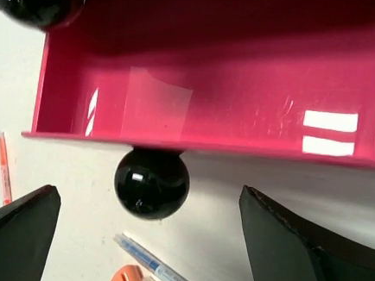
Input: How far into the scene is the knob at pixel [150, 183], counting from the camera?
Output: 5.0 inches
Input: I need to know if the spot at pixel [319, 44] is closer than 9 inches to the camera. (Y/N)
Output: Y
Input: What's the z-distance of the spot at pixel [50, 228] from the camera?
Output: 5.4 inches
